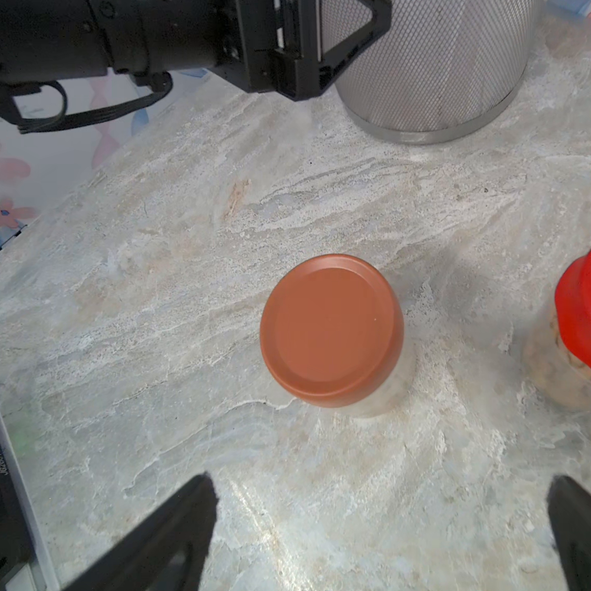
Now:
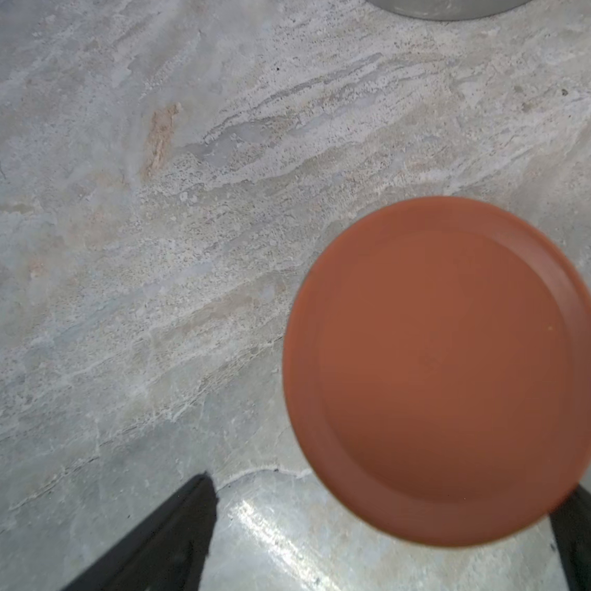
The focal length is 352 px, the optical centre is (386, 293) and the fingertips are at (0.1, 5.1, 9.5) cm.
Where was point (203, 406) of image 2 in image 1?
[230, 359]
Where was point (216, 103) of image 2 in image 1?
[271, 180]
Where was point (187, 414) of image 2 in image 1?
[220, 363]
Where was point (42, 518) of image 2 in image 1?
[129, 412]
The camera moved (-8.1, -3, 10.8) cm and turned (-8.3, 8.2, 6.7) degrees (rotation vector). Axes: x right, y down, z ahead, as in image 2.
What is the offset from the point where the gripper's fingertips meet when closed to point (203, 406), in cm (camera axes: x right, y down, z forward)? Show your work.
Match in image 1: (230, 359)
Lens distortion: small
Without the rotation = (230, 359) rotated by (8.3, -8.2, -6.7) degrees = (176, 332)
Shift in y = 332 - 406 = -74 px
Pixels from centre = 332 - 293 = 39 px
Depth = (focal length × move down - pixels from centre × move ahead) / shift = (352 × (-3) - 39 × 10.8) / (-74) = (-1056 - 421.2) / (-74) = -1477.2 / (-74) = 20.0 cm
Right of the camera ≈ -10.4 cm
Down from the camera ≈ 6.0 cm
From the fingertips = (right, down, depth) - fingertips = (-10.4, 6.0, 20.0) - (0.1, 5.1, 9.5) = (-10.5, 0.9, 10.5) cm
Between the fingers? no
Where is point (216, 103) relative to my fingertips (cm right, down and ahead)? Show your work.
Match in image 1: (271, 180)
Lens distortion: small, but non-square pixels can throw off triangulation
Depth ≈ 24.8 cm
Right of the camera ≈ -12.0 cm
Down from the camera ≈ -12.6 cm
From the fingertips = (right, down, depth) - fingertips = (-12.0, -12.6, 24.8) - (0.1, 5.1, 9.5) = (-12.1, -17.7, 15.3) cm
Between the fingers? no
